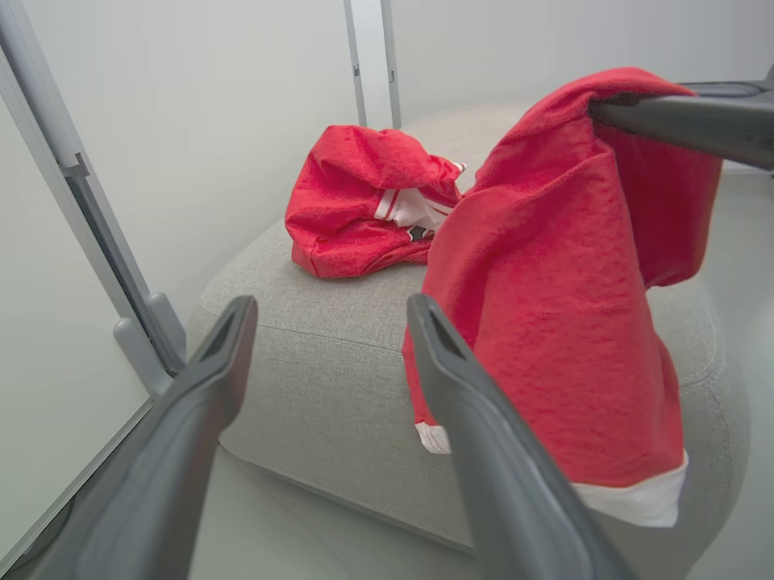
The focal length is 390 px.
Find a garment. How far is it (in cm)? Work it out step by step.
Location: (376, 194)
Edges: (331, 277), (406, 134)
Span in the image = sqrt((406 - 331)^2 + (277 - 134)^2) = 161 px
Actual span: about 15.5 cm
Depth = focal length * actual span / span in the image = 390 * 15.5 / 161 = 37.5 cm
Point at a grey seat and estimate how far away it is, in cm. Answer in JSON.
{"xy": [322, 428], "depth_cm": 39.7}
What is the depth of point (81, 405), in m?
0.59
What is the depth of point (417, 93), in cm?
134.9
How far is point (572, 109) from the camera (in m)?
0.16
